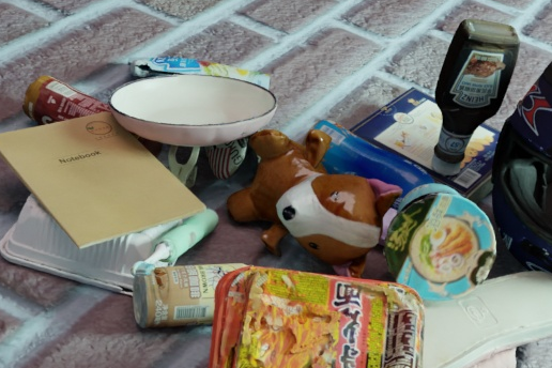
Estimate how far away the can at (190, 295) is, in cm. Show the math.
Edge pixels: (135, 273), (248, 266)
Actual size: about 11.1 cm
Size in pixels = sqrt((248 - 135)^2 + (273 - 266)^2) = 113 px
Focal length: about 980 px
Distance from the camera = focal length * actual size / size in pixels = 980 * 11.1 / 113 = 96.3 cm
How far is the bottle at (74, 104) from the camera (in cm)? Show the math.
Edge pixels: (22, 109), (162, 146)
Actual size: about 17.3 cm
Size in pixels = sqrt((162 - 22)^2 + (146 - 109)^2) = 145 px
Distance from the camera = focal length * actual size / size in pixels = 980 * 17.3 / 145 = 116.9 cm
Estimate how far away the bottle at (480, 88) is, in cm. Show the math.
Edge pixels: (493, 21), (442, 175)
Actual size: about 18.9 cm
Size in pixels = sqrt((493 - 442)^2 + (175 - 21)^2) = 162 px
Distance from the camera = focal length * actual size / size in pixels = 980 * 18.9 / 162 = 114.3 cm
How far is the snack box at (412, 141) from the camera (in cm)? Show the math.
Edge pixels: (359, 121), (489, 191)
Actual size: about 19.2 cm
Size in pixels = sqrt((489 - 359)^2 + (191 - 121)^2) = 148 px
Distance from the camera = focal length * actual size / size in pixels = 980 * 19.2 / 148 = 127.1 cm
